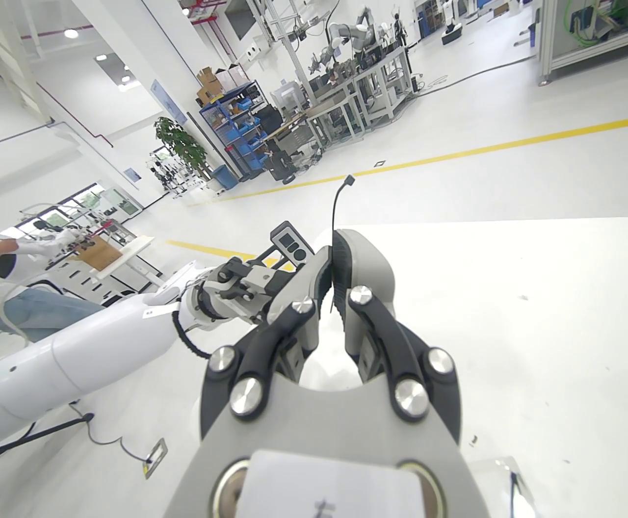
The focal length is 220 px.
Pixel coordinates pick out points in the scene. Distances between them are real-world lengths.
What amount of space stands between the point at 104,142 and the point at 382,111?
6.467 m

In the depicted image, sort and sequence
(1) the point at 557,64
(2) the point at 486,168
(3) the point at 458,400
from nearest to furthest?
(3) the point at 458,400
(2) the point at 486,168
(1) the point at 557,64

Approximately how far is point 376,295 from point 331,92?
4.424 m

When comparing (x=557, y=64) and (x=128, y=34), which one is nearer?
(x=557, y=64)

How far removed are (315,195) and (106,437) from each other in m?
2.729

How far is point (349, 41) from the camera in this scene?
351.4 cm

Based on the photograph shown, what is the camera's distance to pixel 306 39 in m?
3.794

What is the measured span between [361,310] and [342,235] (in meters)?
0.044

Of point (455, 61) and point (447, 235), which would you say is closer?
point (447, 235)

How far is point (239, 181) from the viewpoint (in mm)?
5357

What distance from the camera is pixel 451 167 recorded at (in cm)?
196.0

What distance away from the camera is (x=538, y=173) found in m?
1.450

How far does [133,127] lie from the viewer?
539.3 cm

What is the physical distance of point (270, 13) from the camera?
3287mm

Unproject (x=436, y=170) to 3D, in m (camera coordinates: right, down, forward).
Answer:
(0.967, -0.670, 2.032)

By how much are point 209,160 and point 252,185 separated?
139.9cm

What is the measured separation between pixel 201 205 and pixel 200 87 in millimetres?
2467

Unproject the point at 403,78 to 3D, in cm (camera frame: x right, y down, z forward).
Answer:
(122.4, -283.4, 378.2)

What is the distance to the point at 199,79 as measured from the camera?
13.281 ft

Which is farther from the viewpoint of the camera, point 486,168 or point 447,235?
point 486,168

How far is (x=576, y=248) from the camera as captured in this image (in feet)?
1.164

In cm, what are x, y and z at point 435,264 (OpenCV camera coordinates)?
(21.4, 4.7, 45.4)

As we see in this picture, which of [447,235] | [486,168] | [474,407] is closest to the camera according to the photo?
[474,407]
